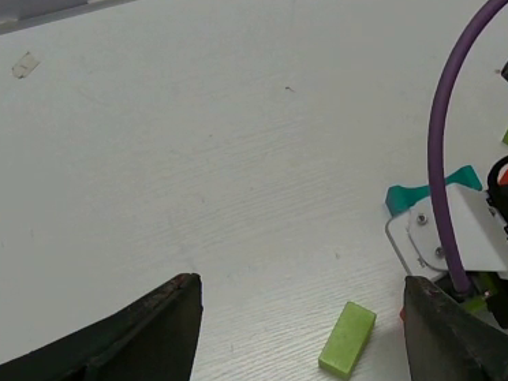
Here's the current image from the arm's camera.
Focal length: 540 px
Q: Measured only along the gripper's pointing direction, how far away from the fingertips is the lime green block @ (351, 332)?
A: The lime green block @ (351, 332) is 11 centimetres ahead.
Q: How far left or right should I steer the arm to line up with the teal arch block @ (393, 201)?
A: It's 7 centimetres to the right.
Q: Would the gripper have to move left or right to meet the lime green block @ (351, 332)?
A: It's right for the lime green block @ (351, 332).
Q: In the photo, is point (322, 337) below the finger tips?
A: Yep.
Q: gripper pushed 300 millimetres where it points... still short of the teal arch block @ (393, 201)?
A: nope
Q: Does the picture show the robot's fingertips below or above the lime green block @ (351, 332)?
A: The robot's fingertips appear above the lime green block @ (351, 332) in the picture.
